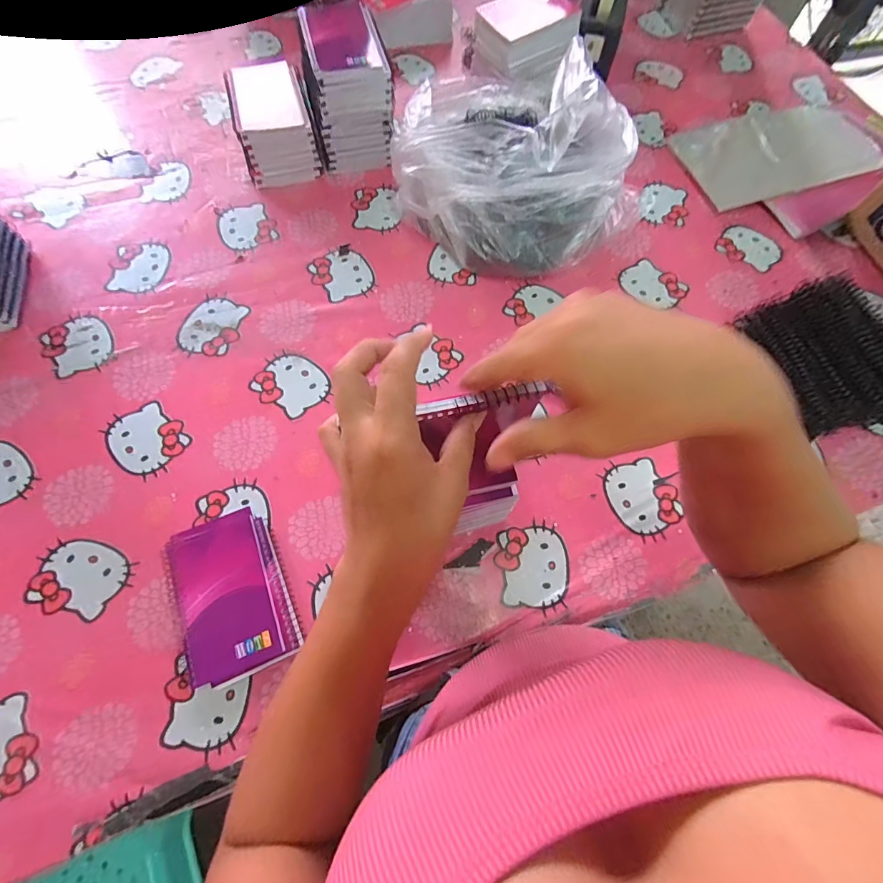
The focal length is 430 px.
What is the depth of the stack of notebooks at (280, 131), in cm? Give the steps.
Opposite edges: (258, 64), (287, 186)
Real size ≈ 17.4 cm
Size in the image = √((287 - 258)² + (186 - 64)²) = 125 px
Depth = focal length × real size / size in the image = 430 × 17.4 / 125 = 59.9 cm
